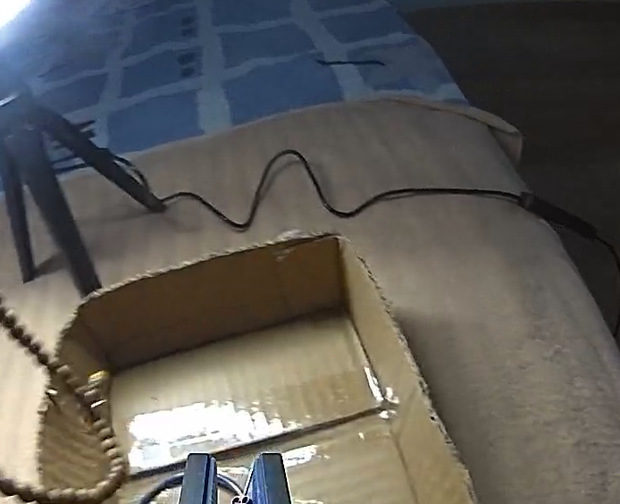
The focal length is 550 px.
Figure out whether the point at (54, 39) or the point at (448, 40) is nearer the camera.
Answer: The point at (54, 39).
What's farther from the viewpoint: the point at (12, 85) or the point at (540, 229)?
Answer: The point at (540, 229).
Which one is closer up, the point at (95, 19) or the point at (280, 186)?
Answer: The point at (280, 186).
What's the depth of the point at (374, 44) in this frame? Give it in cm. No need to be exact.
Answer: 65 centimetres.
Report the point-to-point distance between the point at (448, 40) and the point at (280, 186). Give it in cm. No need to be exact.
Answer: 111 centimetres.
